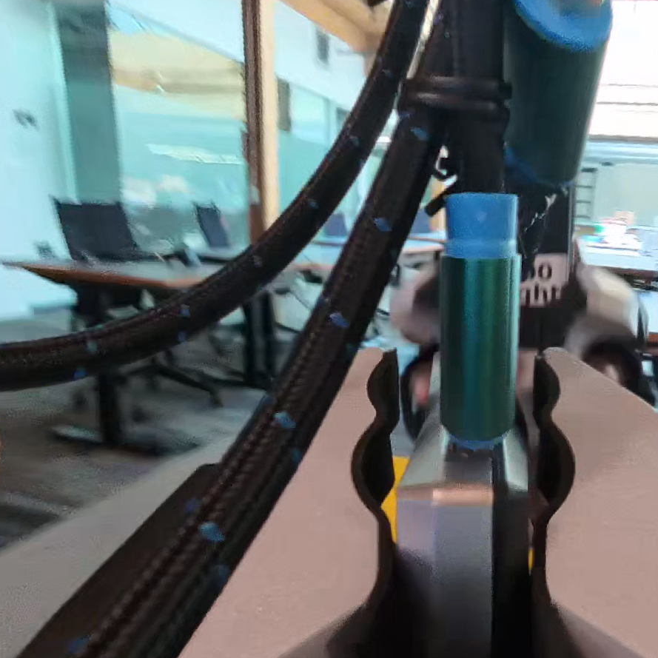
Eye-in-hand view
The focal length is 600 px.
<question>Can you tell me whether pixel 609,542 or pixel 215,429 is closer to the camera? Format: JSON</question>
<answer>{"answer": "pixel 609,542"}</answer>
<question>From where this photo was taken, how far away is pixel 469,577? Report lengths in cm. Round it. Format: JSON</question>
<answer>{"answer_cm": 8}</answer>
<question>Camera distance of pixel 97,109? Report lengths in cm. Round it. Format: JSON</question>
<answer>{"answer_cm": 573}</answer>
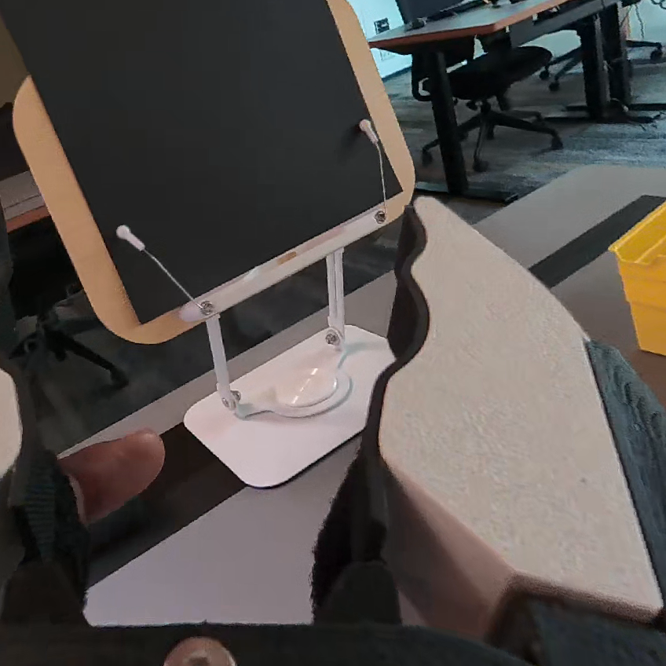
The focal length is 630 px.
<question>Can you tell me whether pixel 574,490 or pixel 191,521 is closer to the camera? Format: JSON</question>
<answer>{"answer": "pixel 574,490"}</answer>
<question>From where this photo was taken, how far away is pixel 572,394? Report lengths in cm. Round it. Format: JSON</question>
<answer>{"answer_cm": 9}</answer>
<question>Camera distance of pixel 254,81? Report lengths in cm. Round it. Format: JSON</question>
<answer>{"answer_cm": 52}</answer>
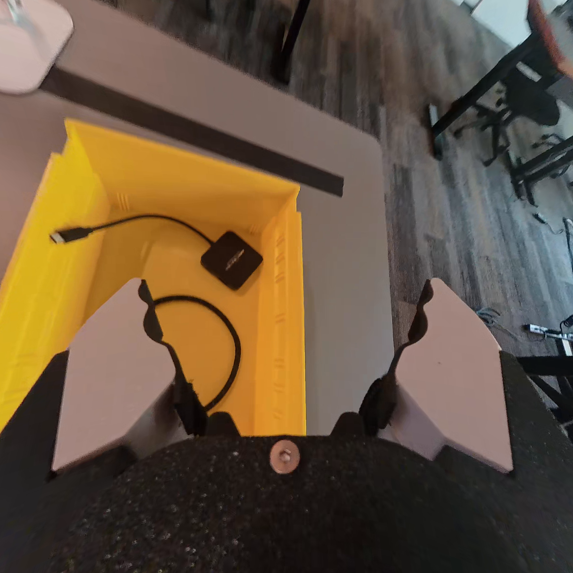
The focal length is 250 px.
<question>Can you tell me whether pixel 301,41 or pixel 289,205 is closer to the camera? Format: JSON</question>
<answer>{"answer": "pixel 289,205"}</answer>
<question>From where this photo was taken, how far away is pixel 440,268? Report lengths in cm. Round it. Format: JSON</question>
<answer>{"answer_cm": 158}</answer>
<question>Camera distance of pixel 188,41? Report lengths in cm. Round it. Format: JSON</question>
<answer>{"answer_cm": 133}</answer>
